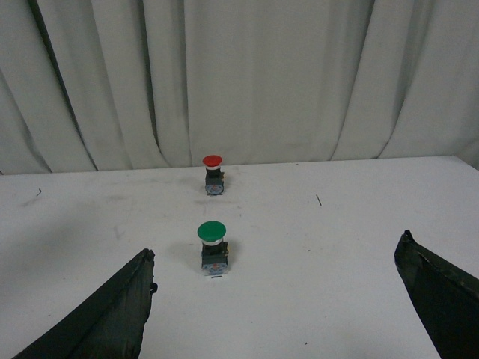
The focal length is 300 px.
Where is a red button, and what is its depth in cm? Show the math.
Location: (212, 161)
Opposite edges: (203, 160), (221, 160)
Span in the image = 221 - 203 = 18 px
True span ~ 3.6 cm
Distance from the camera = focal length * true span / span in the image = 300 * 3.6 / 18 = 60.0 cm
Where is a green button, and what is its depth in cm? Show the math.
Location: (212, 231)
Opposite edges: (197, 231), (225, 231)
Span in the image = 225 - 197 = 28 px
True span ~ 3.6 cm
Distance from the camera = focal length * true span / span in the image = 300 * 3.6 / 28 = 38.6 cm
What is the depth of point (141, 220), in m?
0.544
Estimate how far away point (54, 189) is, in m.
0.646
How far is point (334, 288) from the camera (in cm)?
40.3
